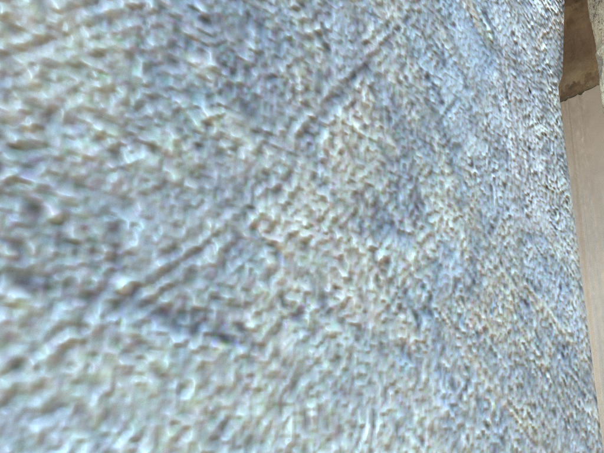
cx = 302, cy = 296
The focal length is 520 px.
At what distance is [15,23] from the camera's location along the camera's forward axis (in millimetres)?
221

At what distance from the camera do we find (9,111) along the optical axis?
0.70 ft

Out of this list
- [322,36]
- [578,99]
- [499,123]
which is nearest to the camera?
[322,36]

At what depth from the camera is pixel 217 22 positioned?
0.96ft

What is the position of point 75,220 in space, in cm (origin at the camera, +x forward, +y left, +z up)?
(22, 10, 3)

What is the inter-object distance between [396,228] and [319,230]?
73 millimetres

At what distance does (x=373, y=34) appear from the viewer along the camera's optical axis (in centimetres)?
39

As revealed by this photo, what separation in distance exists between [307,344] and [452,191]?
0.21 meters

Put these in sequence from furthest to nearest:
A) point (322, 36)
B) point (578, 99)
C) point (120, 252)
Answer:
point (578, 99) > point (322, 36) > point (120, 252)

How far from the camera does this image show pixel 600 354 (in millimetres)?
10813

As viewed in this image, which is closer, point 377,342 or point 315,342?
point 315,342

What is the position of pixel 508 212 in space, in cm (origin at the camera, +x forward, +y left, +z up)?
(47, -19, 8)

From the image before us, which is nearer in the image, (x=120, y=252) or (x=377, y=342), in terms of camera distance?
(x=120, y=252)

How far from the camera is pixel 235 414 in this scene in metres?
0.26

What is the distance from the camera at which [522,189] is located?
0.50m

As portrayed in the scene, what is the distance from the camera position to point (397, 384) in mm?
335

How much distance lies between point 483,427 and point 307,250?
20cm

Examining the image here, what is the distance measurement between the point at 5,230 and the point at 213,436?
0.13 meters

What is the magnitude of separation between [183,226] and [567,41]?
1522 cm

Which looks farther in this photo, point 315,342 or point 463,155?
point 463,155

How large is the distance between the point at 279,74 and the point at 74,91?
129mm

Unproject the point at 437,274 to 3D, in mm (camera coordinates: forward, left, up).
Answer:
(385, -101, 16)

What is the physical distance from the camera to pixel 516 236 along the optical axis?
474 mm
